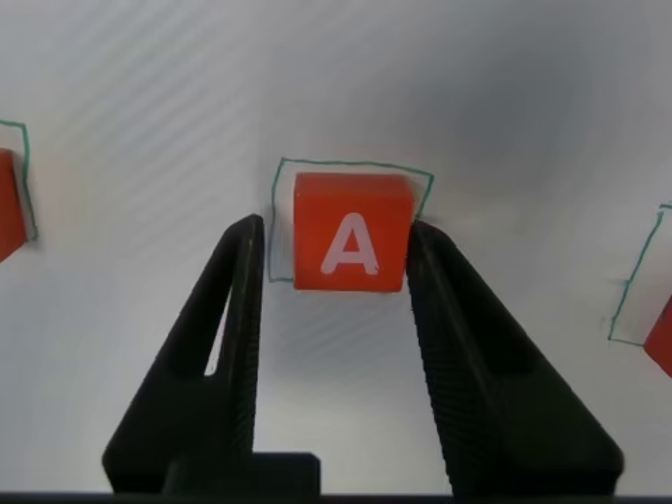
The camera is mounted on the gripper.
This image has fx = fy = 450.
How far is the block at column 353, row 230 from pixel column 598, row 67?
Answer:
Approx. 0.071m.
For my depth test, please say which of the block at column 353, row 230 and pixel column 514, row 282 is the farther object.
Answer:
Pixel column 514, row 282.
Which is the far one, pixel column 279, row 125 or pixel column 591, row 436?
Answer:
Pixel column 279, row 125.
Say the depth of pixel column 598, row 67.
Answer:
Approx. 0.114m.
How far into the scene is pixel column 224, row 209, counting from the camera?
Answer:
Approx. 0.127m.
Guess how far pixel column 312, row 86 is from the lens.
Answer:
Approx. 0.113m.
